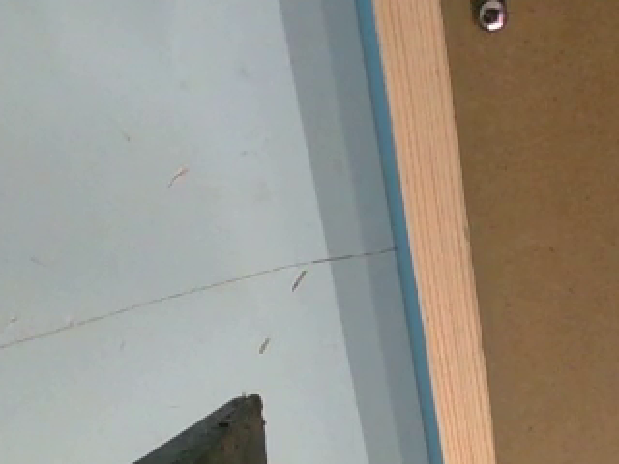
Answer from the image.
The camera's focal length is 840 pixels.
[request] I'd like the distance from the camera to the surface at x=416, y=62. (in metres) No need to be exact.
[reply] 0.19
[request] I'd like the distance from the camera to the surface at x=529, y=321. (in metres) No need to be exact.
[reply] 0.21
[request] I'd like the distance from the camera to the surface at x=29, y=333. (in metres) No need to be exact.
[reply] 0.21
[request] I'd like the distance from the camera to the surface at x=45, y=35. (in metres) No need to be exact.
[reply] 0.19
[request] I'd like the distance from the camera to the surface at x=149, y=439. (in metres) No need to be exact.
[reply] 0.22
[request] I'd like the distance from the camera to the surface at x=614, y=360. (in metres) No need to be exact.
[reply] 0.22
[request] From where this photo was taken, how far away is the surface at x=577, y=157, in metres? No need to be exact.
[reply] 0.20
